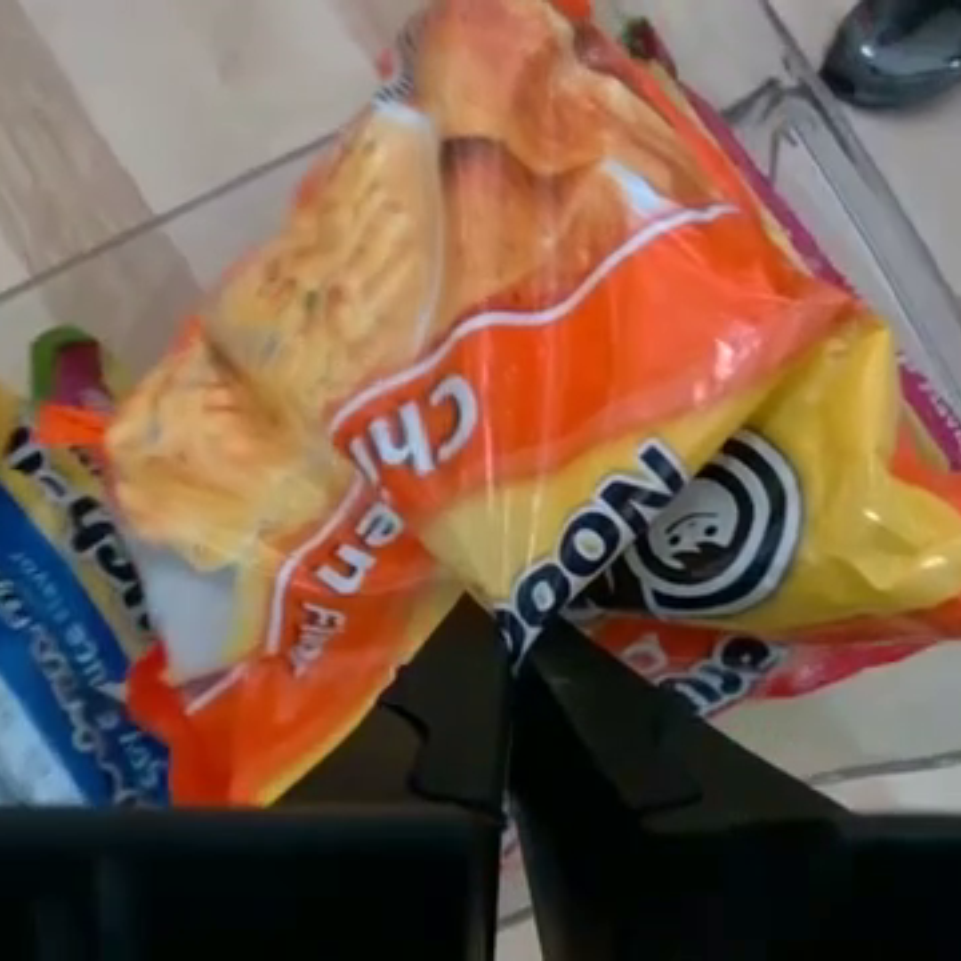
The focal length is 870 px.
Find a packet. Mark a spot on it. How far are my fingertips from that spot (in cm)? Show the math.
Where the fingertips would meet: pixel (510, 636), depth ≈ 10.9 cm
Packet: pixel (521, 310), depth ≈ 10.2 cm
Ahead = object depth − fingertip depth = 10.2 − 10.9 = -0.7 cm
Right of the fingertips ≈ 0.1 cm
Down from the fingertips ≈ -3.9 cm
Total distance = √(ahead² + right² + down²) = √((-0.7)² + 0.1² + (-3.9)²) = 4.0 cm
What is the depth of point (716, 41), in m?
0.28
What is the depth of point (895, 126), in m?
0.27
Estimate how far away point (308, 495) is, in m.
0.12
